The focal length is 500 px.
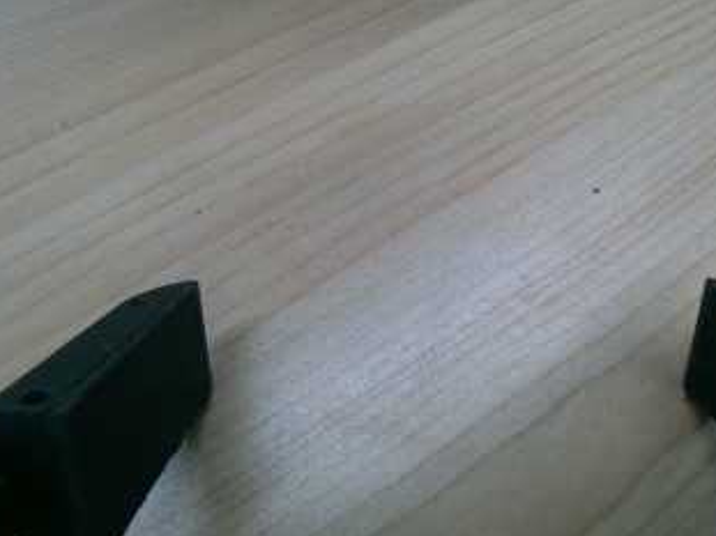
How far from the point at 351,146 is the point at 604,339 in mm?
78

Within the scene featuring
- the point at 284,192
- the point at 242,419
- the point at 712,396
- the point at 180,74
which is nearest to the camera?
the point at 712,396

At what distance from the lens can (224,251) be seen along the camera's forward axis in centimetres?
11.9

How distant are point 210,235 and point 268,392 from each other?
0.137ft

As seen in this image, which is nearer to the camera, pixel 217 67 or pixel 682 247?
pixel 682 247

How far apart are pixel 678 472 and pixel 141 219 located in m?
0.128

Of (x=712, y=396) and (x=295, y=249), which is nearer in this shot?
(x=712, y=396)

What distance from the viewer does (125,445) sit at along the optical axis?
2.65 inches

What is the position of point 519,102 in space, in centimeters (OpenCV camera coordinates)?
(4.5, -4.6, 13.6)

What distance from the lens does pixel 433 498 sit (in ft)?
0.295

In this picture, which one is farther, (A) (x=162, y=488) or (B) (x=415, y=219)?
(B) (x=415, y=219)

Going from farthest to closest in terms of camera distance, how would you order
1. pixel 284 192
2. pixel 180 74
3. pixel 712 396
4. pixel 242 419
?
pixel 180 74
pixel 284 192
pixel 242 419
pixel 712 396

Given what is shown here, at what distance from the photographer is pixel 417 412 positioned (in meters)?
0.098

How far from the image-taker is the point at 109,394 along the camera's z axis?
0.064 m

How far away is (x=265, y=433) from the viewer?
0.323ft

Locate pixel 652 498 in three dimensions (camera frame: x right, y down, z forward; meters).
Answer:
(0.053, 0.042, 0.086)

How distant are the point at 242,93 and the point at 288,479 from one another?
10.5 cm

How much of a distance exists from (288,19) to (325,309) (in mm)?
101

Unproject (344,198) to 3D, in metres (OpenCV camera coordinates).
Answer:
(-0.003, -0.017, 0.124)

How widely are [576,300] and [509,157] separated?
0.042 meters

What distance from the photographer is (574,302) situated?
0.106 metres

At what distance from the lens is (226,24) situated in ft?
0.526

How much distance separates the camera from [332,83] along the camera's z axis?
14.4 centimetres
